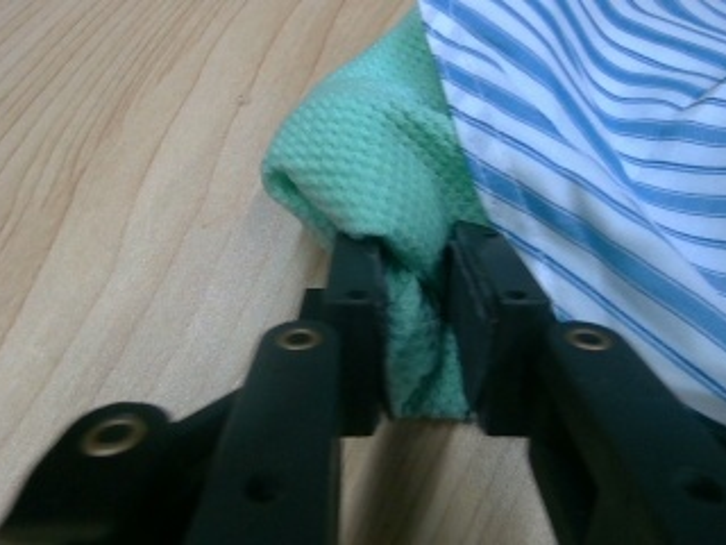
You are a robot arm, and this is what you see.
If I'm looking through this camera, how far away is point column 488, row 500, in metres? 0.095 metres or so.
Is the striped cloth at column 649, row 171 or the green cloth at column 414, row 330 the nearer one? The green cloth is nearer the lens.
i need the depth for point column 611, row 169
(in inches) 4.4 inches, roughly.
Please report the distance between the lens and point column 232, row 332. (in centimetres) 11.0 centimetres.
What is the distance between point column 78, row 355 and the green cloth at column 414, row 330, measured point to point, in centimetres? approx 7.4 centimetres
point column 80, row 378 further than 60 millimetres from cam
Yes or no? Yes
